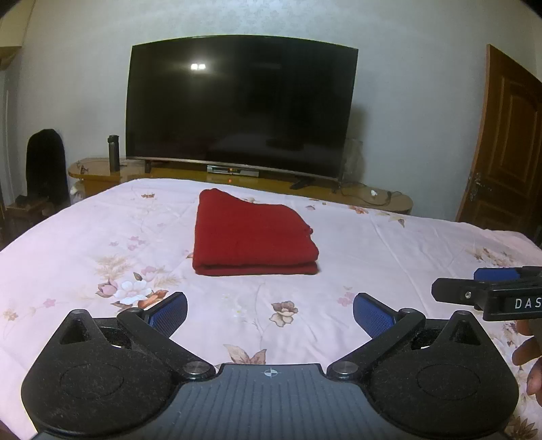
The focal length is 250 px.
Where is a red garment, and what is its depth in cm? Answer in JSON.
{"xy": [252, 237], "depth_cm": 52.1}
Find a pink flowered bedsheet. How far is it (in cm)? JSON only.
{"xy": [390, 250], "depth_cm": 61.5}
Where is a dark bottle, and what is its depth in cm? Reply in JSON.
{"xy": [113, 152], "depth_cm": 125.7}
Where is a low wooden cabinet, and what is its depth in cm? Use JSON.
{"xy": [373, 200], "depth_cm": 121.4}
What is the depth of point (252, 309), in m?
0.398
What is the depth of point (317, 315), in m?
0.395
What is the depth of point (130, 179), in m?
1.246
